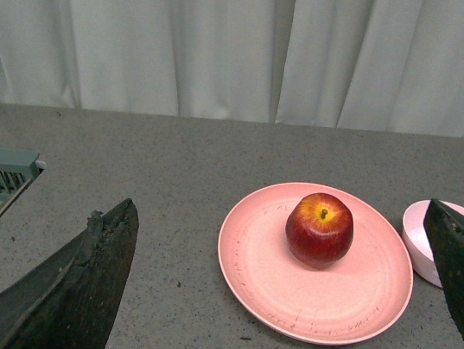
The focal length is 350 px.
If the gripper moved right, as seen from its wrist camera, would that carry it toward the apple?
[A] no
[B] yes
B
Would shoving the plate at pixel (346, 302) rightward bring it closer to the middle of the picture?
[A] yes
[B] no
B
